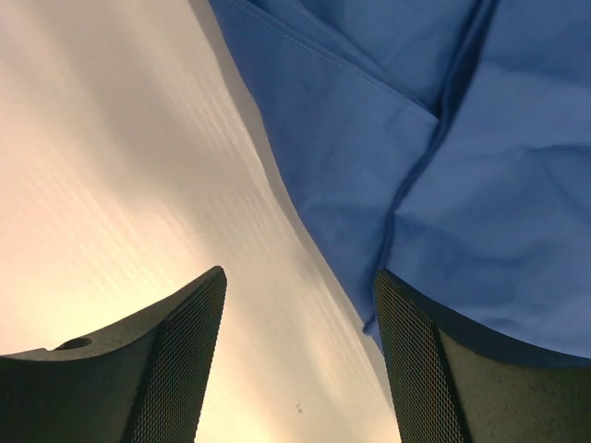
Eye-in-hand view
The pack at column 443, row 138, left or right of the fingertips, and how much? (in m) Answer: right by 0.079 m
The pack at column 443, row 138: how far in front of the fingers, along the direction the hand points? (in m) Answer: 0.083 m
